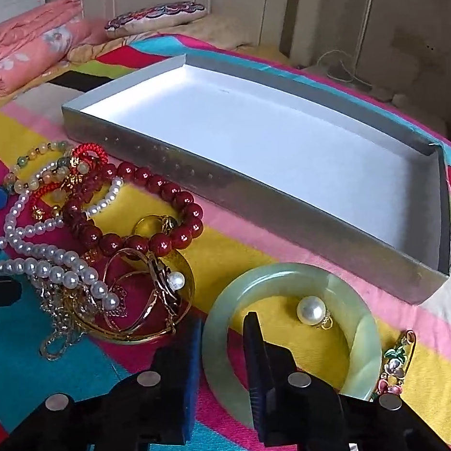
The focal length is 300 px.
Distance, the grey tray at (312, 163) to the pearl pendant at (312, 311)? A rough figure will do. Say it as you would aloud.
Twelve centimetres
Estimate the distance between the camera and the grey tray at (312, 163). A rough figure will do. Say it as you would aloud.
Twenty centimetres
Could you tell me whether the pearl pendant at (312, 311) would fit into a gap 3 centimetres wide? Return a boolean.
True
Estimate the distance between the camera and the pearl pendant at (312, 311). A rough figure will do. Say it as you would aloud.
Twelve centimetres
